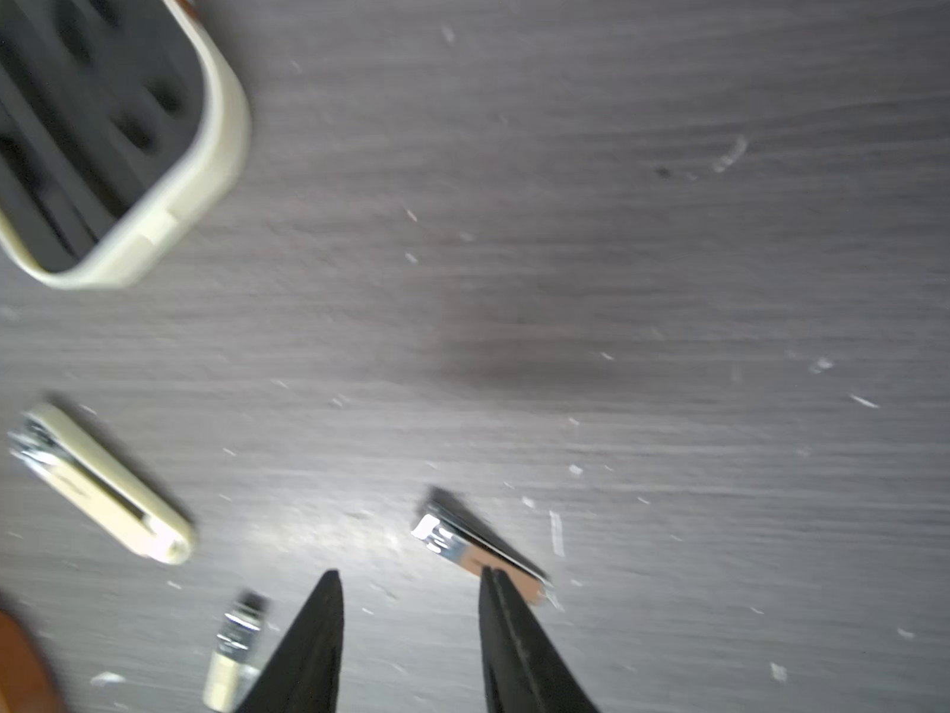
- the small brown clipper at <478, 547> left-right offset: Right 2.0 centimeters.
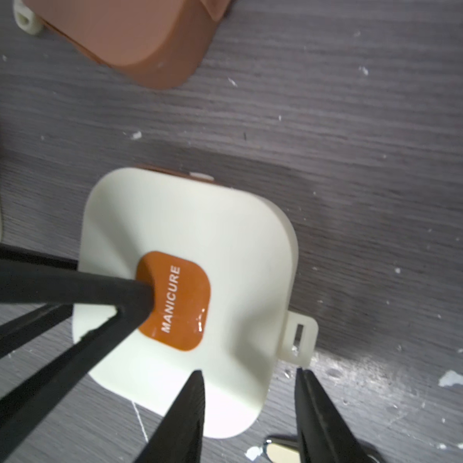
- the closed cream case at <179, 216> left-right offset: Left 3.6 centimeters.
